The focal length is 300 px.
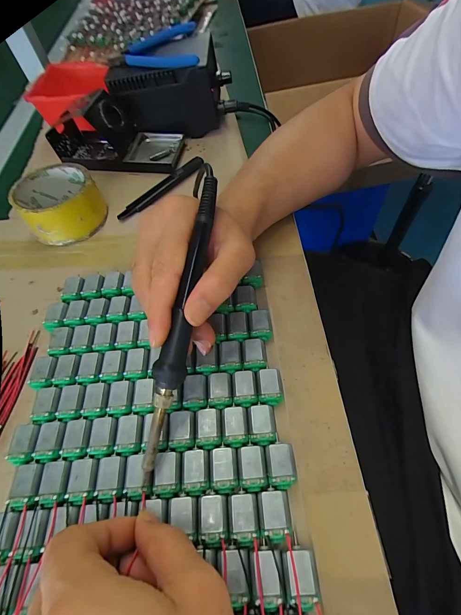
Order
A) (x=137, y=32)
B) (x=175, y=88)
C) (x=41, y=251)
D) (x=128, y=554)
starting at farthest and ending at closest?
(x=137, y=32), (x=175, y=88), (x=41, y=251), (x=128, y=554)

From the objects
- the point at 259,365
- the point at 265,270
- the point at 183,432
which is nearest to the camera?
the point at 183,432

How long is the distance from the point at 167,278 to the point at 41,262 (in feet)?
0.73

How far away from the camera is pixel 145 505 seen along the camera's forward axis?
200 mm

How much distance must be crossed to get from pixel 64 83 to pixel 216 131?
0.837 feet

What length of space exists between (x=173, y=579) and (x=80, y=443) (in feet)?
0.40

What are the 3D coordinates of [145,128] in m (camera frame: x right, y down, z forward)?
(-0.123, -0.258, 0.435)

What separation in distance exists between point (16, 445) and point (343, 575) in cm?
23.5

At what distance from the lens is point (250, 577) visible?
7.05 inches

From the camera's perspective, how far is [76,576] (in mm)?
127

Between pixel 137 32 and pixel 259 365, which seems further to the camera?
pixel 137 32

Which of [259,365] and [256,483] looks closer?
[256,483]

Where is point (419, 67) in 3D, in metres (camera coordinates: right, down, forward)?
(0.157, -0.200, 0.246)

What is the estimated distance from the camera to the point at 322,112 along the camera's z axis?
0.32m

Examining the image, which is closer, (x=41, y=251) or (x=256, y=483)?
(x=256, y=483)

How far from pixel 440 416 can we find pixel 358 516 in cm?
14.2

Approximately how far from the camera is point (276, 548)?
18.5 cm

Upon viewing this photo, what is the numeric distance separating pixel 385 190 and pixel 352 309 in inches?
32.19

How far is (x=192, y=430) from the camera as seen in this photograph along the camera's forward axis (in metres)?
0.22

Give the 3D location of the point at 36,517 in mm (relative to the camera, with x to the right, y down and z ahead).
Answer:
(-126, 136, 203)

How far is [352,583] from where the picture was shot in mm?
185

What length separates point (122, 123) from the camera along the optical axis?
1.286 feet

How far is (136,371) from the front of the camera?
0.810 ft
